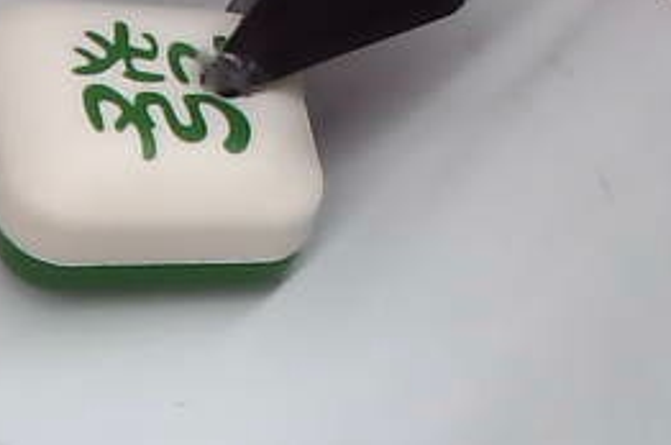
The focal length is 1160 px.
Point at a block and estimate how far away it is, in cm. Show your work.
Position in the image: (121, 167)
Endpoints: (142, 5), (155, 271)
Apparent size = √((155 - 142)² + (271 - 5)²) = 266 px
Real size ≈ 8.7 cm
Depth = focal length × real size / apparent size = 1160 × 8.7 / 266 = 37.9 cm
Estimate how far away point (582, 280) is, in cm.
46.1
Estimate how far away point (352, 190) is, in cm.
44.8
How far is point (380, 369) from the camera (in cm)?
41.3
